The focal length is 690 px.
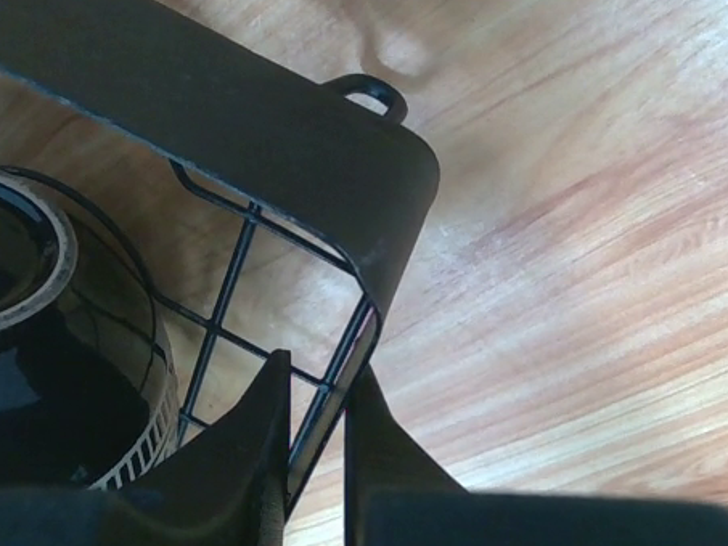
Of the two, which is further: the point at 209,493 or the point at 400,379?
the point at 400,379

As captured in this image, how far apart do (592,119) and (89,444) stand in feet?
0.421

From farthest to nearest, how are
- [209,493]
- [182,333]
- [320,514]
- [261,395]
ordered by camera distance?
[182,333], [261,395], [209,493], [320,514]

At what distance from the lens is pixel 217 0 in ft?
0.519

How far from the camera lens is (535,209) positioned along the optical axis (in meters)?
0.164

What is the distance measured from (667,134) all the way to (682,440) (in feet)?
0.287

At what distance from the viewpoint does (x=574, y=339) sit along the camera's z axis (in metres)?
0.180

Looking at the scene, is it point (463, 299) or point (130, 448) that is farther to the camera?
point (463, 299)

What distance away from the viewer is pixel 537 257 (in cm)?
17.1

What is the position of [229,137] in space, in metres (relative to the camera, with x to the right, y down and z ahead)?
(-0.024, -0.024, 0.123)

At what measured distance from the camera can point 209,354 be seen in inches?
8.26

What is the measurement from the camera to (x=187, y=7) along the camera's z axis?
6.34 inches

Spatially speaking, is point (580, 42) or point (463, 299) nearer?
point (580, 42)

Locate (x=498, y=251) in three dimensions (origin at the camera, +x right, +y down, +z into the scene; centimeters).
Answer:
(3.3, -0.5, 17.3)

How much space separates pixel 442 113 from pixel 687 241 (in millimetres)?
63

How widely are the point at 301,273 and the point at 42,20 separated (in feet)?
0.297

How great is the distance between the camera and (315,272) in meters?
0.190

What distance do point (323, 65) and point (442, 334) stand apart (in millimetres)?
78

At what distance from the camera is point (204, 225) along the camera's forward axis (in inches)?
7.53

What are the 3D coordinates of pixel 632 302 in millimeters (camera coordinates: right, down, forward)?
(66, 7, 171)

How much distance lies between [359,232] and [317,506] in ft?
0.194

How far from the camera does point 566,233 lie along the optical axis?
0.166 meters

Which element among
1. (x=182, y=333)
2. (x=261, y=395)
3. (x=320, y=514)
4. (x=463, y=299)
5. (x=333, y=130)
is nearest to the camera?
(x=320, y=514)
